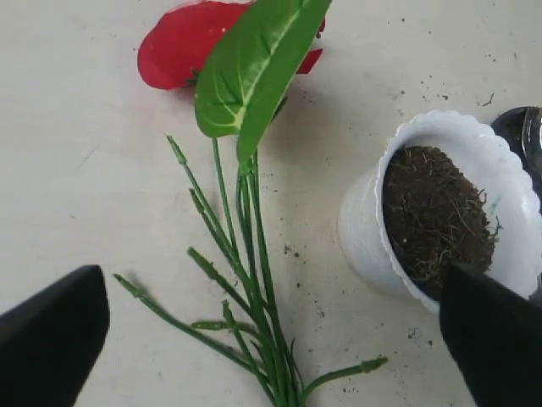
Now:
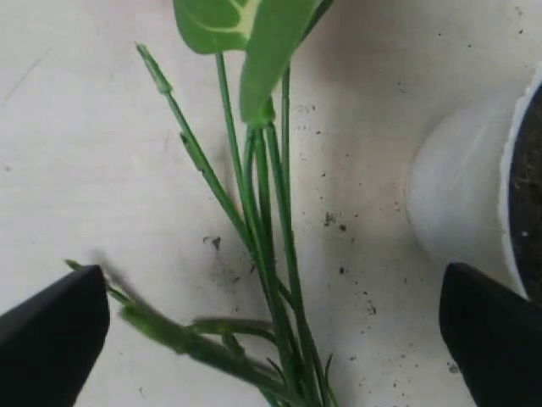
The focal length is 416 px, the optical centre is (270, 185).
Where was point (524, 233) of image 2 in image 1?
[404, 240]
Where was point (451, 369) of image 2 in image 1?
[382, 359]
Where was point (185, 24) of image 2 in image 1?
[203, 123]
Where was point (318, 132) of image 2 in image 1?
[275, 190]
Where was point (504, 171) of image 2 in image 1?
[378, 197]
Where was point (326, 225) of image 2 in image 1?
[285, 253]
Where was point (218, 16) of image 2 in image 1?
[223, 119]
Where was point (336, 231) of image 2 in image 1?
[292, 257]
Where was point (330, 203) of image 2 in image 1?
[287, 237]
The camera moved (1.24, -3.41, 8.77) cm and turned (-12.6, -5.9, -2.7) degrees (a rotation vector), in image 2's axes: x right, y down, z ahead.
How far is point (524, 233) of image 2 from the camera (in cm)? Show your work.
Match in image 1: (404, 240)
Lens distortion: small
Corrected for the turn = (404, 240) rotated by (12.6, 5.9, 2.7) degrees = (451, 156)
Disparity in y = 156 - 233 = -77 px
Pixels from centre = 156 - 185 = -29 px
Depth = (focal length * move down - pixels from centre * move ahead) / disparity = (416 * (-3.41) - (-29) * 8.77) / (-77) = (-1418.56 - (-254.33)) / (-77) = -1164.23 / (-77) = 15.1 cm
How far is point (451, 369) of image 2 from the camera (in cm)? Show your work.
Match in image 1: (382, 359)
Lens distortion: small
Corrected for the turn = (382, 359) rotated by (12.6, 5.9, 2.7) degrees = (414, 268)
Disparity in y = 268 - 369 = -101 px
Pixels from centre = 268 - 185 = 83 px
Depth = (focal length * move down - pixels from centre * move ahead) / disparity = (416 * (-3.41) - 83 * 8.77) / (-101) = (-1418.56 - 727.91) / (-101) = -2146.47 / (-101) = 21.3 cm
